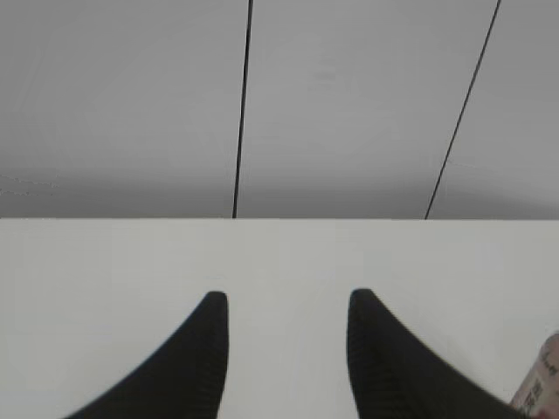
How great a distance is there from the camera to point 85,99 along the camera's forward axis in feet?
2.051

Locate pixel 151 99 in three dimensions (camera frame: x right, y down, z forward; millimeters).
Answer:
(-189, -142, 637)

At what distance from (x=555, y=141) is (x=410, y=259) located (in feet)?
1.237

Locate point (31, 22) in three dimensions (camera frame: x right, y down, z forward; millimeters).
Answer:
(-324, -227, 567)

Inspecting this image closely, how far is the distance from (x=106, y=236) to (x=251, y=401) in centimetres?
32.9

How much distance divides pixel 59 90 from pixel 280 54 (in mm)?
318

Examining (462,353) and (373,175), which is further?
(373,175)

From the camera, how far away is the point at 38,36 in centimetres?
57.7

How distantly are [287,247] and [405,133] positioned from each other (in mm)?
282

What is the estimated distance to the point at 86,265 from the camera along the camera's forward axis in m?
0.565

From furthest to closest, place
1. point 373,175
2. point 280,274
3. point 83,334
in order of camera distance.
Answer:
point 373,175 → point 280,274 → point 83,334

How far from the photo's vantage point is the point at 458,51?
65.9cm

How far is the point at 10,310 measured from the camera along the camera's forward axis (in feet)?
1.594

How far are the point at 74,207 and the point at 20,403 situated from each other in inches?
14.53

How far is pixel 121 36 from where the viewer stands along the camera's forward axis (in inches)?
23.22

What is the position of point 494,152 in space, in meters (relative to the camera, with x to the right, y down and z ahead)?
(0.388, -0.078, 0.782)

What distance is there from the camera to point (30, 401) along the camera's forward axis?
39.4cm

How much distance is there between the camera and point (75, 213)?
0.708m

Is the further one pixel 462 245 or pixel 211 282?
pixel 462 245

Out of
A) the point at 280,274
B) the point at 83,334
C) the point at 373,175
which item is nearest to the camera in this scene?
the point at 83,334

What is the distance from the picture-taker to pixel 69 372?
426 millimetres

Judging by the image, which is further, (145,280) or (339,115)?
(339,115)

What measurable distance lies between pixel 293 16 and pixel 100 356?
0.490 meters
